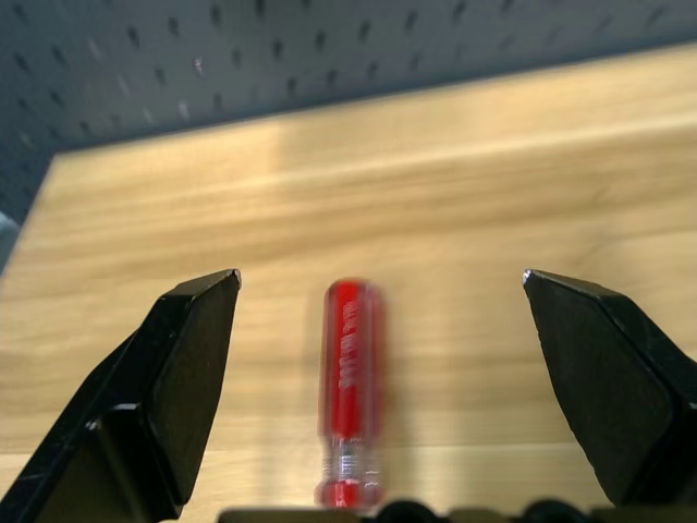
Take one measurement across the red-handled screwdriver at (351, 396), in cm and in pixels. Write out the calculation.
True size ≈ 2.2 cm
Edge pixels: (321, 395), (381, 397)
Apparent size = √((381 − 321)² + (397 − 395)²) = 60 px
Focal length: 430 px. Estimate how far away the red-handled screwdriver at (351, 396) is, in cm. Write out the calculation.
Depth = focal length × true size / apparent size = 430 × 2.2 / 60 = 15.8 cm
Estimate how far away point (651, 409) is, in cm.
6.4
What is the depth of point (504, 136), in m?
0.215
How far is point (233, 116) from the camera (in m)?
0.275
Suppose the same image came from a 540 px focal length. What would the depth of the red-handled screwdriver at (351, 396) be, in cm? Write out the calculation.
Depth = focal length × true size / apparent size = 540 × 2.2 / 60 = 19.8 cm
